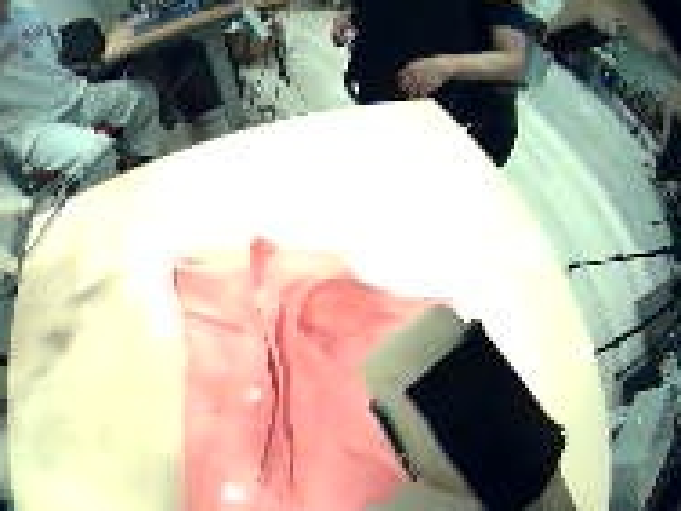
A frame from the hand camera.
Judging by eye, the surface at (266, 135) is 15.5 in from the camera.
The surface at (208, 465) has a depth from the camera of 6.4 in.
Between the surface at (197, 458) and the surface at (353, 70), the one lying at greater depth is the surface at (353, 70).
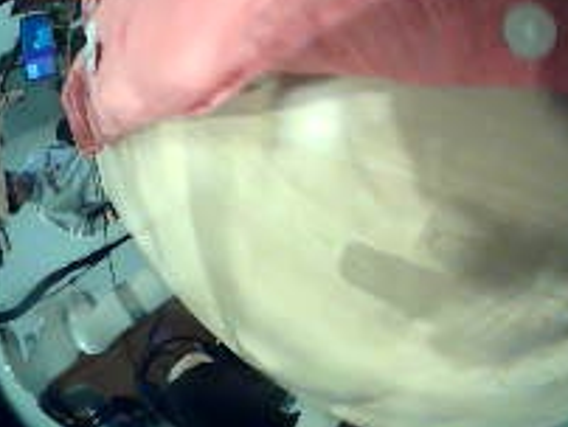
Judging by eye, the surface at (333, 203) is 3.1 in from the camera.
The surface at (274, 164) has a depth from the camera of 3.5 in.
Between the surface at (409, 226) and the surface at (215, 313), the one lying at greater depth is the surface at (215, 313).
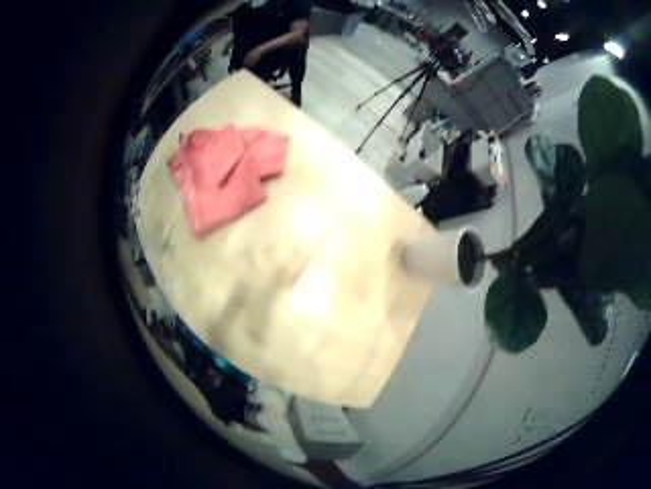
Judging by eye, the surface at (328, 84) is 52.3 in from the camera.
The surface at (373, 151) has a depth from the camera of 57.0 in.
Between the surface at (464, 225) and the surface at (332, 155), the one lying at greater depth is the surface at (464, 225).
